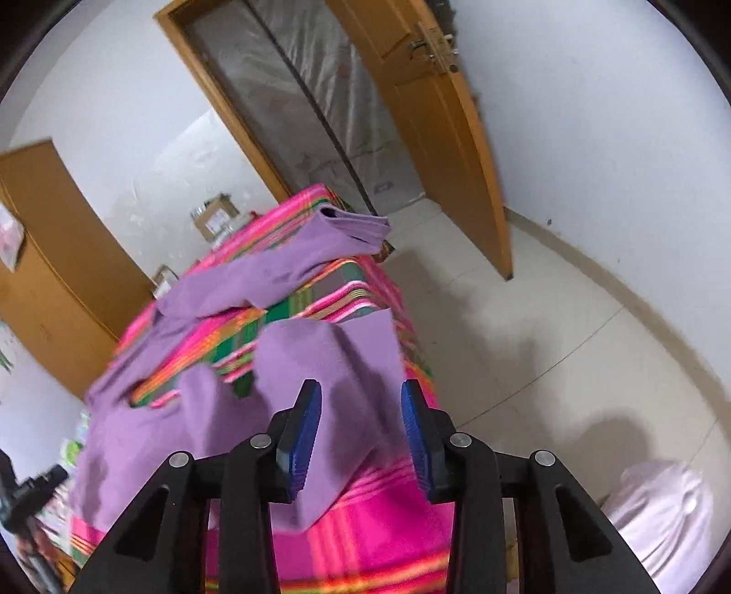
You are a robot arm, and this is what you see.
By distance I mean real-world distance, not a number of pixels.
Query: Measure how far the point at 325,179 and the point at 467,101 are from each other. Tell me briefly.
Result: Estimated: 47.5 in.
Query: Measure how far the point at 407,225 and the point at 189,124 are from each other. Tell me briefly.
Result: Estimated: 56.3 in.
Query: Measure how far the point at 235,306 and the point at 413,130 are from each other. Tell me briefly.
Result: Estimated: 54.3 in.
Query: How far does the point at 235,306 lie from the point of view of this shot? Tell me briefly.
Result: Estimated at 13.5 in.
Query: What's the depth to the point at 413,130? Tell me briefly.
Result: I'd estimate 49.0 in.
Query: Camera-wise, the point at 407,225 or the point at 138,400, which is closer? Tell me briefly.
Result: Closer: the point at 138,400
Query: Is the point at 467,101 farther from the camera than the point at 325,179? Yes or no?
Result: no
